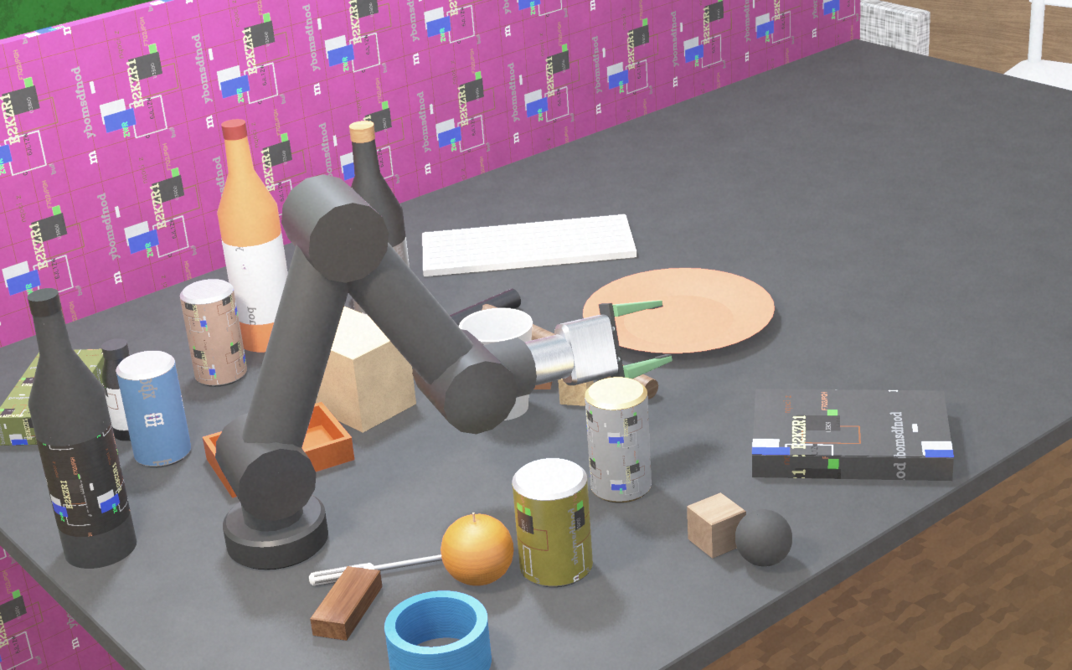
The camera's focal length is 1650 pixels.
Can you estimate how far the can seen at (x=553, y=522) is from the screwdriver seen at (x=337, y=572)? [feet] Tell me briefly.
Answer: Estimated: 0.8 feet.
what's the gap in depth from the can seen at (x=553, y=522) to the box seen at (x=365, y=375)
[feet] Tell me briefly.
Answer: 1.0 feet, approximately.
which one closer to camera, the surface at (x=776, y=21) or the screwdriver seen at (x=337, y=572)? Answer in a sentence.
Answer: That's the screwdriver seen at (x=337, y=572).
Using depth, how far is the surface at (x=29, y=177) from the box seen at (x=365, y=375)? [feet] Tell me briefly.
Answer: Best guess: 1.9 feet.
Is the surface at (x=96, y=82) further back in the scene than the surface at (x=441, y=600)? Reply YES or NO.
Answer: YES
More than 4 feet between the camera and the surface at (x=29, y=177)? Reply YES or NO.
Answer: YES
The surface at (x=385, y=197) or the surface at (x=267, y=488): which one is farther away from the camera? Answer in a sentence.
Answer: That would be the surface at (x=385, y=197).
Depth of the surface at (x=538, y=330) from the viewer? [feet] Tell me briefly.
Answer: Somewhere near 6.9 feet.
